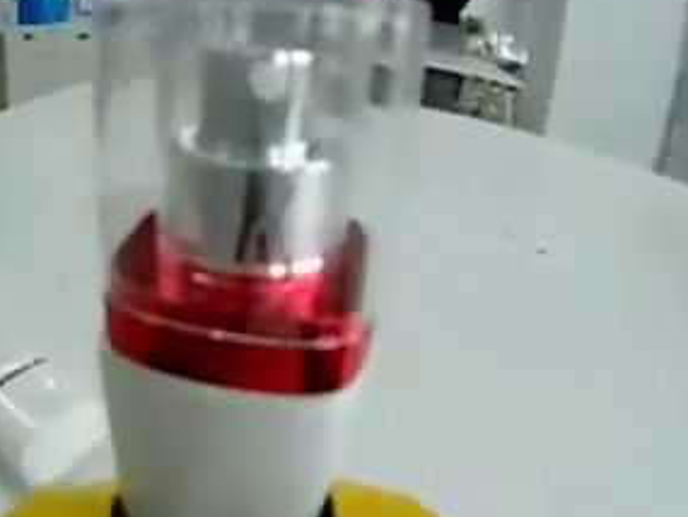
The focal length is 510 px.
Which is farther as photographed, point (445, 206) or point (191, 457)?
point (445, 206)

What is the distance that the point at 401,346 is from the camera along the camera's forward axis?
0.274 meters

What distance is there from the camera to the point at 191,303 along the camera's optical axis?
0.062 metres

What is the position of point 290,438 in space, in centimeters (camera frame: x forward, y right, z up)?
(7.0, -0.7, -2.6)

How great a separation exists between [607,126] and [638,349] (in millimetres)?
2387

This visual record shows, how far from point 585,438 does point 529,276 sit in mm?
167

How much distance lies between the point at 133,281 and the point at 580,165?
84.1 centimetres

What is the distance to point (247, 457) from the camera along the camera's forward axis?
0.069 meters

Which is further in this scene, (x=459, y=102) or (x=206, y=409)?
(x=459, y=102)

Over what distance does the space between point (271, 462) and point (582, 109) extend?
2.629 meters

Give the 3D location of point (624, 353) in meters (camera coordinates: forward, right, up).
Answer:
(0.305, 0.196, -0.062)

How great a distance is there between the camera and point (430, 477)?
0.649ft

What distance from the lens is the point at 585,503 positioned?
0.193 metres

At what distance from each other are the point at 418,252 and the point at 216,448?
1.047ft

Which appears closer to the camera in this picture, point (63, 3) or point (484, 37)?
point (63, 3)

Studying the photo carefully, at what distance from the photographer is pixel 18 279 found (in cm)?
25.8

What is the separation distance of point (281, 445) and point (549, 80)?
265.2cm

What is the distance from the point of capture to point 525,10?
4912mm

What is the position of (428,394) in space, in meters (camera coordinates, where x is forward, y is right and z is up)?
(0.243, 0.044, -0.066)

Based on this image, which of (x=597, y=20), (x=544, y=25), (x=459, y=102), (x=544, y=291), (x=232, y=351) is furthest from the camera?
(x=459, y=102)

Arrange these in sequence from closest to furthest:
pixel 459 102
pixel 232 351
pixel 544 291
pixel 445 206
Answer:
pixel 232 351 → pixel 544 291 → pixel 445 206 → pixel 459 102

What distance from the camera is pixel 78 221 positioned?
1.096ft

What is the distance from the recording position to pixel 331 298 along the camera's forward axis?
2.58 inches
